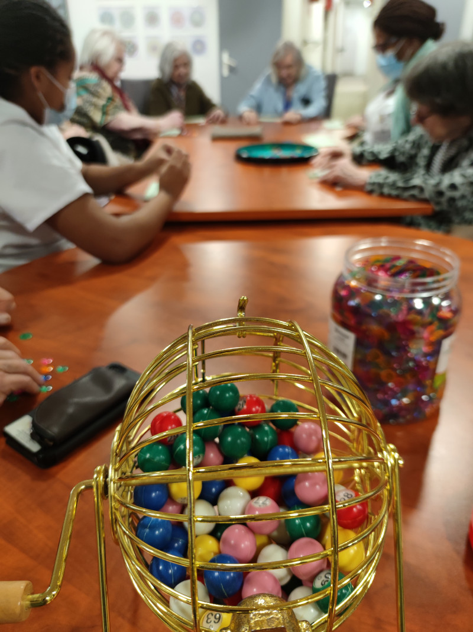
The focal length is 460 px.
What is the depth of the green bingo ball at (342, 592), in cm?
30.1
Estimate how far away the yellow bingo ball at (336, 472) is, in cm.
39.1
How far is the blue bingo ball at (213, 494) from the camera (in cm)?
36.1
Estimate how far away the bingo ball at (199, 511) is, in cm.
34.6
